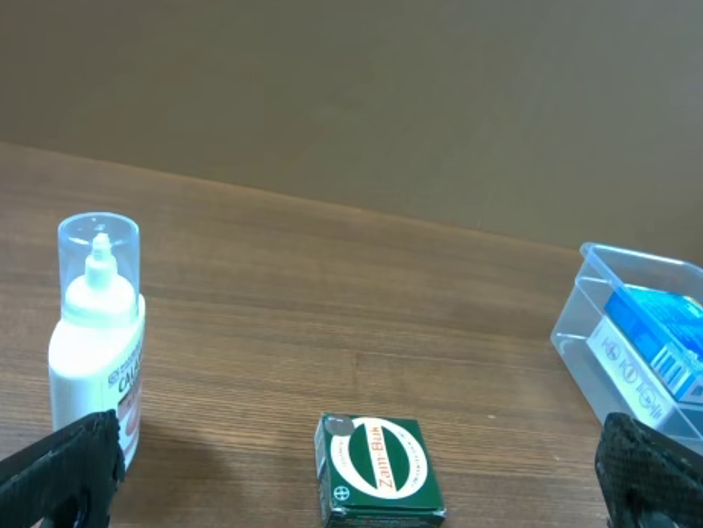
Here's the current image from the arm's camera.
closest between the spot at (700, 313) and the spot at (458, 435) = spot at (458, 435)
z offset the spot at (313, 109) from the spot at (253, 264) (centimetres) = 10.0
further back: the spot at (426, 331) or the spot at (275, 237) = spot at (275, 237)
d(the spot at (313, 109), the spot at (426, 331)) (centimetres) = 29.0
